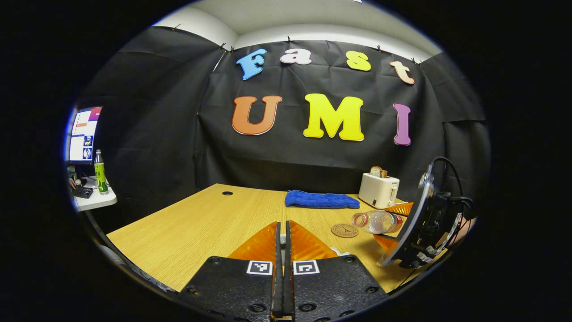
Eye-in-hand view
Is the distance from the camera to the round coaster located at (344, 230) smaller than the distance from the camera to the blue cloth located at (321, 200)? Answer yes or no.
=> Yes
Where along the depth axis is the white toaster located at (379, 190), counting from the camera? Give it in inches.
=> ~20.2in
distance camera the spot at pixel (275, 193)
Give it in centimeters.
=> ~70.1cm
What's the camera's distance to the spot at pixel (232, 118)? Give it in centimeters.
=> ~78.8cm
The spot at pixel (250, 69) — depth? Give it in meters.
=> ~0.801m
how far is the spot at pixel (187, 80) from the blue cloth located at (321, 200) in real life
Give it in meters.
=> ~1.121m
